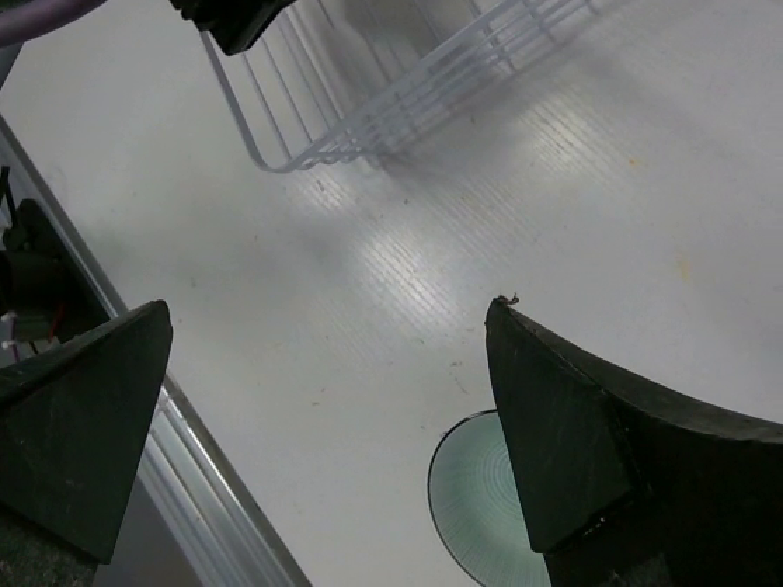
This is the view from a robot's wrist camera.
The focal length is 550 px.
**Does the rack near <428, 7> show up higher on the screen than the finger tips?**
Yes.

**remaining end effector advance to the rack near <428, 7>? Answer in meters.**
Roughly 0.314 meters.

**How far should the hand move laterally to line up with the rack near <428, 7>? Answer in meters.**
Best guess: 0.064 meters right.

